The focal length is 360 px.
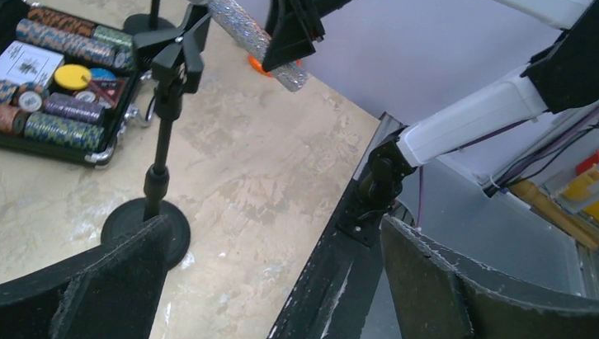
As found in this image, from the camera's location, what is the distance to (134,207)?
1.538 ft

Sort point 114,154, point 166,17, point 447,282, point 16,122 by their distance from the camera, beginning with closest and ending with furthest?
point 447,282 → point 16,122 → point 114,154 → point 166,17

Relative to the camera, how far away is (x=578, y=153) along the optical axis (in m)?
0.802

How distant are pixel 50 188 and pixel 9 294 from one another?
46.6 centimetres

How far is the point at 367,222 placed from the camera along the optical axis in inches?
24.17

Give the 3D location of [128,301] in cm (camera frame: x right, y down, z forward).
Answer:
(-5.2, 4.0, 10.6)

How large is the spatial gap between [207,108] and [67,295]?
605 mm

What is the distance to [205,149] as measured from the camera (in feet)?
1.946

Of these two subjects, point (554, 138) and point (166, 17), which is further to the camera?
point (166, 17)

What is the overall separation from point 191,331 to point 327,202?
1.008 ft

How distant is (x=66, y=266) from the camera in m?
0.090

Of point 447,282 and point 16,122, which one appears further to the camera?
point 16,122

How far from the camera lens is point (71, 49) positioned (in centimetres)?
56.5

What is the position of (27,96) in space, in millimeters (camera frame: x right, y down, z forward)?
(-376, -101, 479)

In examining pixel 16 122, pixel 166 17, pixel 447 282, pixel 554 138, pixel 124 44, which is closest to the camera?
pixel 447 282

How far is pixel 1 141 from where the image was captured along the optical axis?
0.439m

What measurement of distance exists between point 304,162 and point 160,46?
1.457ft

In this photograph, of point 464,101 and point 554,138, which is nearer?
point 464,101

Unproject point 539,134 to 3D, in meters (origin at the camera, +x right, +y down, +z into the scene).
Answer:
(0.506, -0.075, 0.747)

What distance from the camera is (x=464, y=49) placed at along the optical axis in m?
0.718

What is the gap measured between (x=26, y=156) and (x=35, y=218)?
0.323 ft

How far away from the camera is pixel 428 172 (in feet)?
2.604

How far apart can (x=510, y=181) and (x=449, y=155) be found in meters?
0.143
